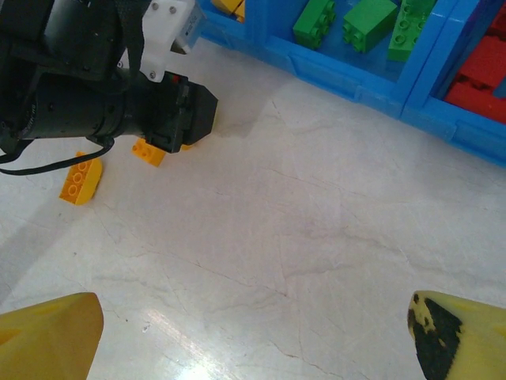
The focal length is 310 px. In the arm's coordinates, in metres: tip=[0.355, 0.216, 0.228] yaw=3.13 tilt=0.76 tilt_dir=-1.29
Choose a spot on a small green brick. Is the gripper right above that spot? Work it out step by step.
Small green brick: at (317, 17)
Spot straight below the gripper: (313, 284)
Error right in the picture ≈ 0.023 m
Error up in the picture ≈ 0.258 m
Picture right, in the arm's axes = (cos(yaw), sin(yaw)) = (cos(3.13), sin(3.13)) = (-1.000, 0.012)
Picture up, in the arm's axes = (-sin(yaw), cos(yaw)) = (-0.012, -1.000)
Move = error right · picture right + error up · picture up = 0.023 · (-1.000, 0.012) + 0.258 · (-0.012, -1.000) = (-0.026, -0.258) m
New position = tip + move = (0.355, 0.216) + (-0.026, -0.258) = (0.329, -0.042) m
Length of the move = √((-0.026)² + (-0.258)²) = 0.259 m
Lined up (within 0.02 m)? 0.259 ≥ 0.02, so no
